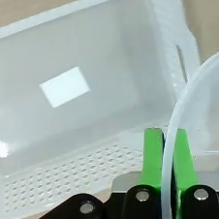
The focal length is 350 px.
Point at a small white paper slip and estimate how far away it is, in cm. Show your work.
Pixel: (64, 85)
Opposite edges: (46, 97), (84, 77)
Apparent size = sqrt((84 - 46)^2 + (97 - 77)^2) = 43 px
Physical size ≈ 5.3 cm
Depth = focal length * physical size / apparent size = 350 * 5.3 / 43 = 43.1 cm
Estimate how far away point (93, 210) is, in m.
0.096
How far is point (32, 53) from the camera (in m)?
0.387
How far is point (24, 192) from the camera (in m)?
0.399
